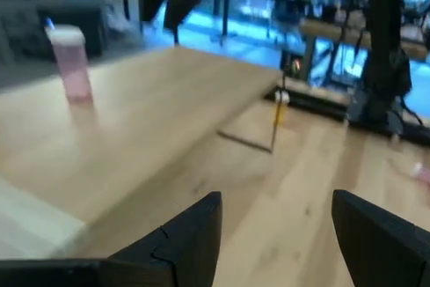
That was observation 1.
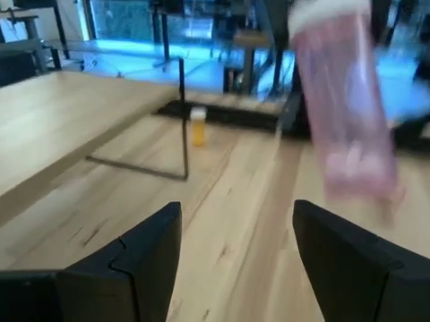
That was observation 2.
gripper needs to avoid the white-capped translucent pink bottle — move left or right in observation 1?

right

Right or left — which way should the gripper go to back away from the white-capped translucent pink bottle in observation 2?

left

